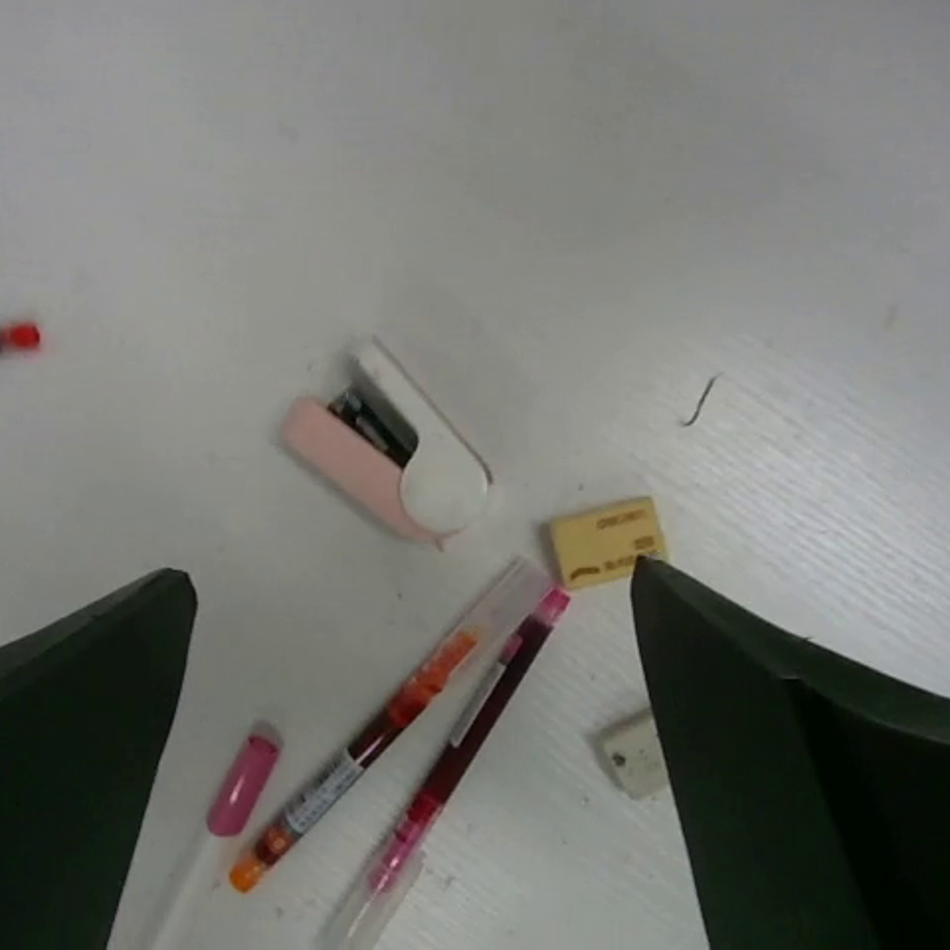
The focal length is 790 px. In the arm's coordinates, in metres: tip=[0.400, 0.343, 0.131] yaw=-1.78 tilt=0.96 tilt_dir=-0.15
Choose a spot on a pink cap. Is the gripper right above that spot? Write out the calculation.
Pink cap: pixel (258, 757)
Going straight down, the gripper lands at: (450, 568)
Offset right in the image ≈ -0.063 m
Offset up in the image ≈ -0.060 m
Image right, in the arm's axes = (cos(yaw), sin(yaw)) = (cos(-1.78), sin(-1.78)) = (-0.208, -0.978)
Image up, in the arm's axes = (-sin(yaw), cos(yaw)) = (0.978, -0.208)
Move = offset right × image right + offset up × image up = -0.063 × (-0.208, -0.978) + (-0.060) × (0.978, -0.208) = (-0.046, 0.074) m
Goal = tip + move = (0.400, 0.343) + (-0.046, 0.074) = (0.354, 0.417) m
Length of the move = √((-0.046)² + 0.074²) = 0.087 m
Lined up (within 0.02 m)? 0.087 ≥ 0.02, so no
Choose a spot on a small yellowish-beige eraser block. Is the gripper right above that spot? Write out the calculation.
Small yellowish-beige eraser block: pixel (600, 543)
Going straight down, the gripper lands at: (450, 568)
Offset right in the image ≈ 0.046 m
Offset up in the image ≈ 0.008 m
Image right, in the arm's axes = (cos(yaw), sin(yaw)) = (cos(-1.78), sin(-1.78)) = (-0.208, -0.978)
Image up, in the arm's axes = (-sin(yaw), cos(yaw)) = (0.978, -0.208)
Move = offset right × image right + offset up × image up = 0.046 × (-0.208, -0.978) + 0.008 × (0.978, -0.208) = (-0.002, -0.047) m
Goal = tip + move = (0.400, 0.343) + (-0.002, -0.047) = (0.398, 0.296) m
Length of the move = √((-0.002)² + (-0.047)²) = 0.047 m
Lined up (within 0.02 m)? 0.047 ≥ 0.02, so no
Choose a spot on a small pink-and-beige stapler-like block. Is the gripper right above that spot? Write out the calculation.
Small pink-and-beige stapler-like block: pixel (424, 489)
Going straight down, the gripper lands at: (450, 568)
Offset right in the image ≈ -0.005 m
Offset up in the image ≈ 0.023 m
Image right, in the arm's axes = (cos(yaw), sin(yaw)) = (cos(-1.78), sin(-1.78)) = (-0.208, -0.978)
Image up, in the arm's axes = (-sin(yaw), cos(yaw)) = (0.978, -0.208)
Move = offset right × image right + offset up × image up = -0.005 × (-0.208, -0.978) + 0.023 × (0.978, -0.208) = (0.024, 0.000) m
Goal = tip + move = (0.400, 0.343) + (0.024, 0.000) = (0.424, 0.343) m
Length of the move = √(0.024² + 0.000²) = 0.024 m
Lined up (within 0.02 m)? 0.024 ≥ 0.02, so no
